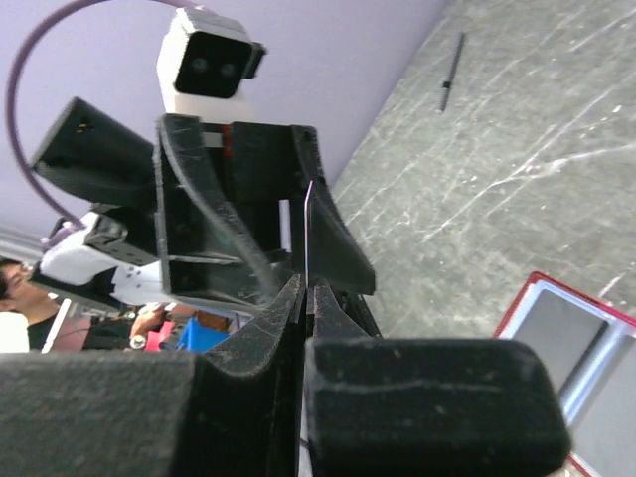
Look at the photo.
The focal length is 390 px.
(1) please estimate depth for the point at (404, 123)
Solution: 24.1 in
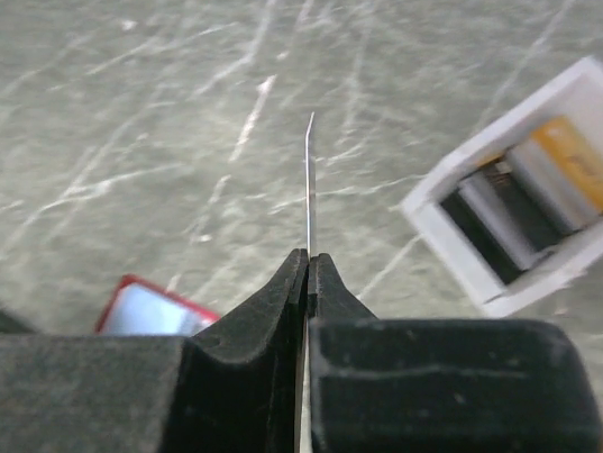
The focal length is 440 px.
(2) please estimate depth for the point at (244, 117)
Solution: 17.4 in
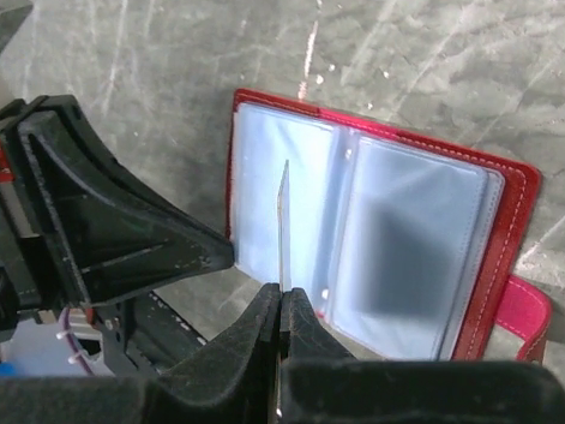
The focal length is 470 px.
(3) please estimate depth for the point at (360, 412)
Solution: 1.2 in
